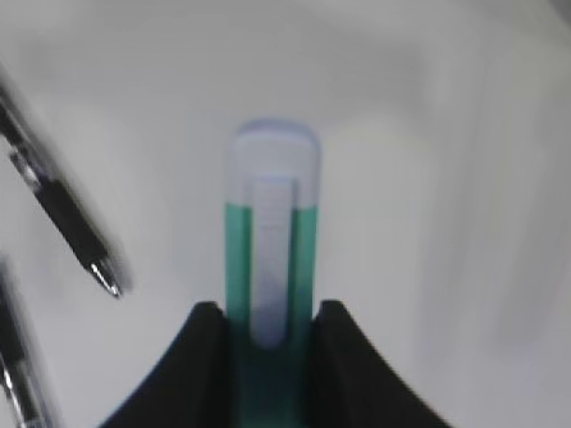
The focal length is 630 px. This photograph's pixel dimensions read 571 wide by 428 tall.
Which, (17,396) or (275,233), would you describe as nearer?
(275,233)

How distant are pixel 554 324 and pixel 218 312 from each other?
185 mm

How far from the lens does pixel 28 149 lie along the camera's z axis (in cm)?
26.0

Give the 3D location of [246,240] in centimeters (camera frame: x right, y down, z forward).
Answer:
(-0.6, 0.4, 9.8)

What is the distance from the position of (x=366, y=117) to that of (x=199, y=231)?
0.274 ft

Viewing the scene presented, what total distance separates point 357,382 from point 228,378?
0.093 feet

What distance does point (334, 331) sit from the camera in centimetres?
10.3

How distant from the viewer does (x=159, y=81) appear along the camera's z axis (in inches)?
10.25

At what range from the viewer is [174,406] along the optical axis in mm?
83

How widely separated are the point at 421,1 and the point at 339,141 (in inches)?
2.51

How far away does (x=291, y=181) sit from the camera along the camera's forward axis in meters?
0.095

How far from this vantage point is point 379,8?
9.88 inches

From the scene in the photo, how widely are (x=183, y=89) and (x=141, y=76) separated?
0.019 metres

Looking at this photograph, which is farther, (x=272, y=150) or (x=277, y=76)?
(x=277, y=76)

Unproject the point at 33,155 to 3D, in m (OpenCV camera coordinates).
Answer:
(-0.105, -0.024, 0.260)

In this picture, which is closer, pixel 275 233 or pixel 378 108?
pixel 275 233

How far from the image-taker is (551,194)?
250mm

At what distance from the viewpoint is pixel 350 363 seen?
3.67 inches

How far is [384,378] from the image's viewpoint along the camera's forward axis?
9.0 centimetres

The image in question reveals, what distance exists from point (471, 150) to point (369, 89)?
47 mm

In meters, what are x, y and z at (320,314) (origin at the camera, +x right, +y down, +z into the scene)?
(0.006, 0.017, 0.110)
